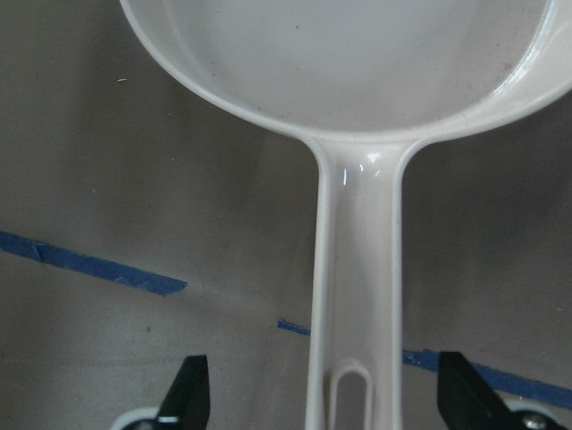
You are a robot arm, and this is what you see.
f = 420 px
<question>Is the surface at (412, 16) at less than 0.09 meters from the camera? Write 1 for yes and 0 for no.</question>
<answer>0</answer>
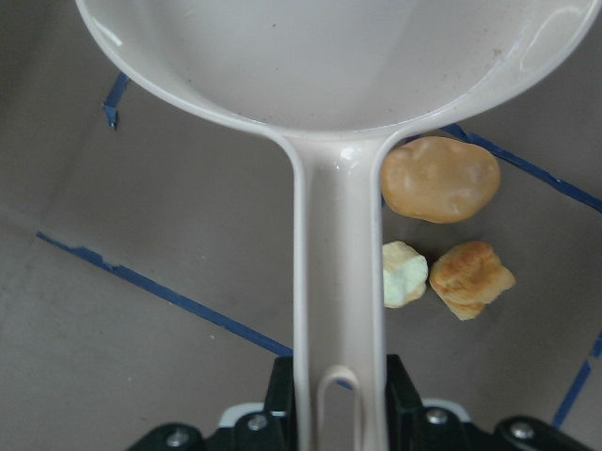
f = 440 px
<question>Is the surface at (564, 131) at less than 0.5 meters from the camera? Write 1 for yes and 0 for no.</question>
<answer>1</answer>
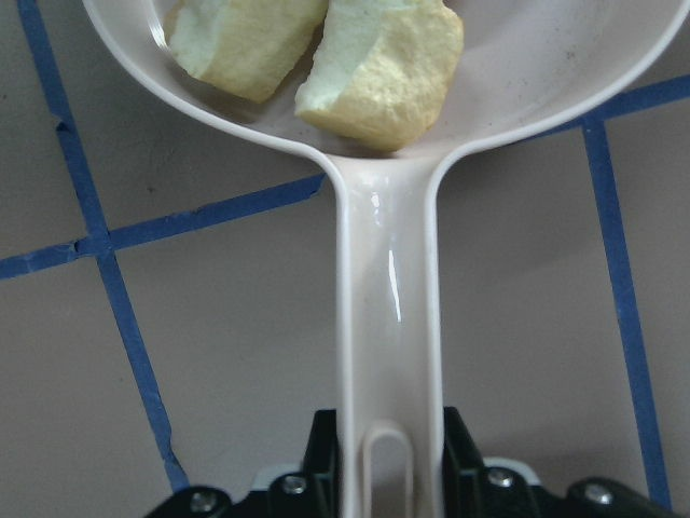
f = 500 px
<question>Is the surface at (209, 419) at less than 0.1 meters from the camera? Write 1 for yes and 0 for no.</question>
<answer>0</answer>
